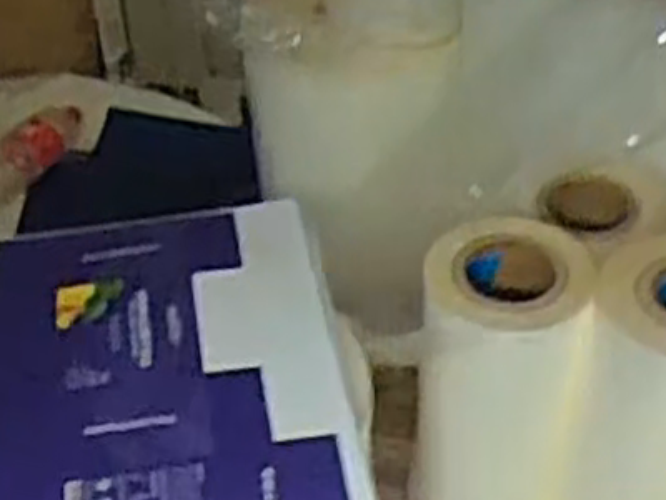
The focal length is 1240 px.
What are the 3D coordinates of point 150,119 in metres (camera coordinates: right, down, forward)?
(-0.330, -0.235, 2.266)

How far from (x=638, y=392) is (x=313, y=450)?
251mm

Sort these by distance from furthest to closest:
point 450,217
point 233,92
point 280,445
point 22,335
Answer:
point 233,92 → point 450,217 → point 22,335 → point 280,445

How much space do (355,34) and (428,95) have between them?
9.9cm

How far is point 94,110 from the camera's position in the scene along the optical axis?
7.193 ft

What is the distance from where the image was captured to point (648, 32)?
3.523 feet

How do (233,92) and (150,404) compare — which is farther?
(233,92)

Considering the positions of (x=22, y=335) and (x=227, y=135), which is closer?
(x=22, y=335)

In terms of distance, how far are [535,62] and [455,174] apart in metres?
0.158

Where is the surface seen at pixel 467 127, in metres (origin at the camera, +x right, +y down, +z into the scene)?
(0.128, -0.116, 1.195)

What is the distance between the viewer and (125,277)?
106.4 centimetres

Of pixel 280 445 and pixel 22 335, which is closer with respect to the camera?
pixel 280 445

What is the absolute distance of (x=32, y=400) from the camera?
38.14 inches

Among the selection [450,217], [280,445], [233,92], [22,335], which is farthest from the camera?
[233,92]

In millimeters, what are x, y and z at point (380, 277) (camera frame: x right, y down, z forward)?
(51, 30, 1337)

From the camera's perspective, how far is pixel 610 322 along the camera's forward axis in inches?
36.42

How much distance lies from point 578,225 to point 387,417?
0.389m

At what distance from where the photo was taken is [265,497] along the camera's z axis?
883 mm

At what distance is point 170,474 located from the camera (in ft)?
2.965

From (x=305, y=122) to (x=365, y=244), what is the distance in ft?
0.544

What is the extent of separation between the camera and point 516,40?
113.1cm

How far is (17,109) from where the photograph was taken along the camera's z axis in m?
2.155

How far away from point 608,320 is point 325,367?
222 millimetres
